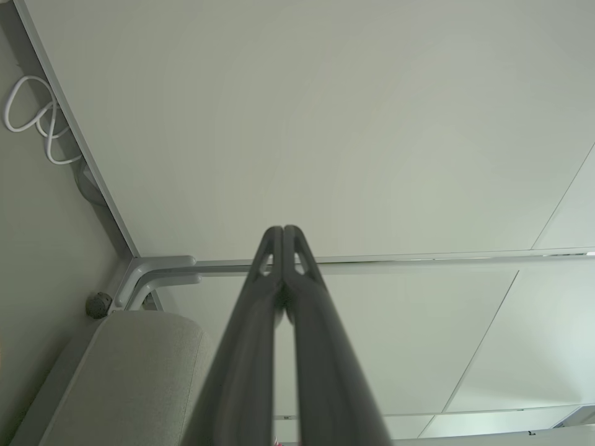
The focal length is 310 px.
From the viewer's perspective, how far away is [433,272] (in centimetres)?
91.9

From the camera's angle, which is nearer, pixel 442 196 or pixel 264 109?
pixel 264 109

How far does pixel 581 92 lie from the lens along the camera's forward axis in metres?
0.609

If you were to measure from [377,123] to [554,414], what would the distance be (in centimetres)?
185.3

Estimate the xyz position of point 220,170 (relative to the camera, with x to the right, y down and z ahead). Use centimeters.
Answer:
(-18.0, -12.5, 70.4)

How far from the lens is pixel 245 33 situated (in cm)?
53.5

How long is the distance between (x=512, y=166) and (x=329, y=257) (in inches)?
20.00

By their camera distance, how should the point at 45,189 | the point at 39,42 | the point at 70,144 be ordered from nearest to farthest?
the point at 39,42
the point at 45,189
the point at 70,144

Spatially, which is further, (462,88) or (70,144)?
(70,144)

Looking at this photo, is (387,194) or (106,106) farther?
(387,194)

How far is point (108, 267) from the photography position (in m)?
0.843

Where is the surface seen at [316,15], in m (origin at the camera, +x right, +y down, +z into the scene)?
(0.034, -0.369, 0.522)

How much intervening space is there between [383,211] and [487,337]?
0.725m

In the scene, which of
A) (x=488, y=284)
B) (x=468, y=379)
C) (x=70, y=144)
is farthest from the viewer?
(x=468, y=379)

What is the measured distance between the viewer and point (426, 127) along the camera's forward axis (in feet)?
2.140

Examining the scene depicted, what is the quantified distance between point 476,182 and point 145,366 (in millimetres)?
839

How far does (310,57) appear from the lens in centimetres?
56.3

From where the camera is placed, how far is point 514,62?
1.885 ft

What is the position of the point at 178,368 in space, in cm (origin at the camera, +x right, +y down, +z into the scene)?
(-23.1, 28.5, 59.1)

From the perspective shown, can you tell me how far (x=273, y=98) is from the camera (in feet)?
1.993

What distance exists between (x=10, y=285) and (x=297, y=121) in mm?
639

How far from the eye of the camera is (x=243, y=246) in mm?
852

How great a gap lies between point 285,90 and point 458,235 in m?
0.606
